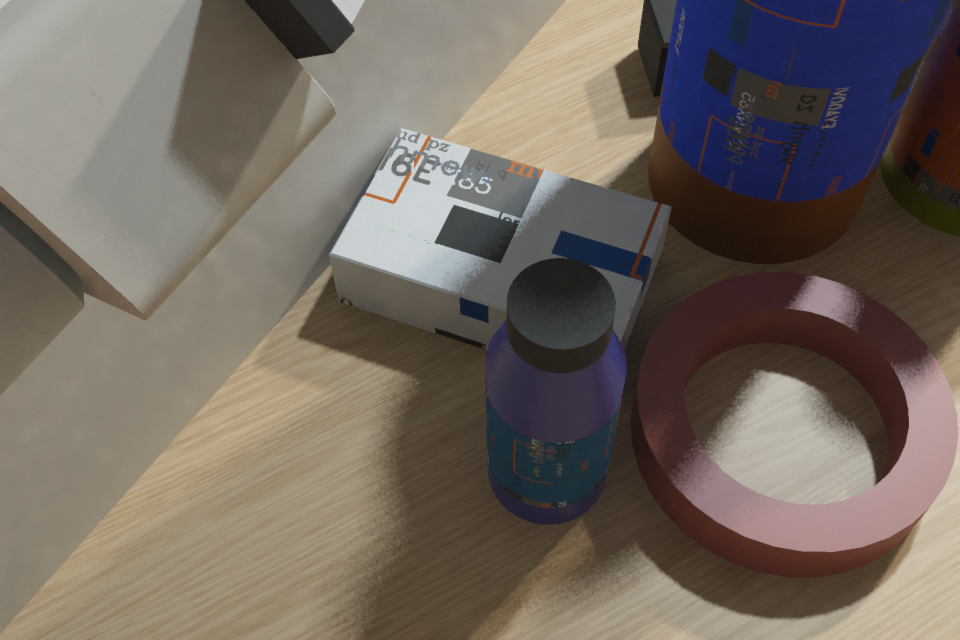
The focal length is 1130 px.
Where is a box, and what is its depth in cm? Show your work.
Pixel: (480, 233)
Opposite edges: (469, 344), (521, 163)
Apparent size = sqrt((521 - 469)**2 + (344 - 163)**2) = 188 px
True size ~ 7.3 cm
Distance from the camera = focal length * true size / apparent size = 1130 * 7.3 / 188 = 43.9 cm
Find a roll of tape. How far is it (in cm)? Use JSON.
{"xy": [830, 335], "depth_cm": 41.2}
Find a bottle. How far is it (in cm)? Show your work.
Pixel: (553, 392)
Opposite edges: (486, 391), (622, 391)
Apparent size = 622 - 486 = 136 px
True size ~ 4.0 cm
Distance from the camera = focal length * true size / apparent size = 1130 * 4.0 / 136 = 33.2 cm
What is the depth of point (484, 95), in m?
0.50
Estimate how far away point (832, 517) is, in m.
0.36
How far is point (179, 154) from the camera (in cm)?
17.3
